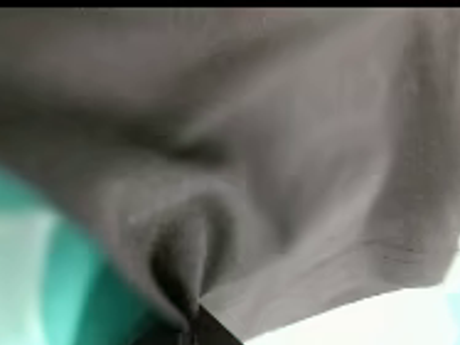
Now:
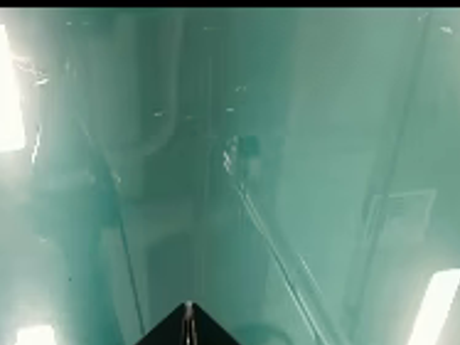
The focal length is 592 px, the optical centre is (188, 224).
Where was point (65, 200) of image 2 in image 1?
out of view
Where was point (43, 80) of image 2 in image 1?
out of view
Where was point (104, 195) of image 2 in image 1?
out of view
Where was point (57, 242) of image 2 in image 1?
out of view
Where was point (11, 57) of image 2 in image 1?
out of view
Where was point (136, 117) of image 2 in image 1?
out of view
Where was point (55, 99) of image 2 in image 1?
out of view
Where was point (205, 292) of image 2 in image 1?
out of view
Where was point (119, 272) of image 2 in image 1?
out of view
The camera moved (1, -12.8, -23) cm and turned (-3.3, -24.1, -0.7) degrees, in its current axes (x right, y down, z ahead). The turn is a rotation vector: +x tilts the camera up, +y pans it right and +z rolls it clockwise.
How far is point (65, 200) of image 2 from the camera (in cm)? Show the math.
Match in image 1: out of view, so can't triangulate
Estimated depth ≈ 30.6 cm
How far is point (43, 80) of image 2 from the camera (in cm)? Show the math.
Match in image 1: out of view, so can't triangulate
Estimated depth ≈ 26.8 cm
